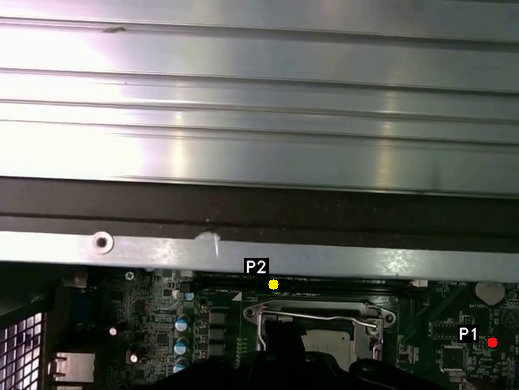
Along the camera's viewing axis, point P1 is 0.218 m out.
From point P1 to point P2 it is 0.156 m.
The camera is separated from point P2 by 0.216 m.
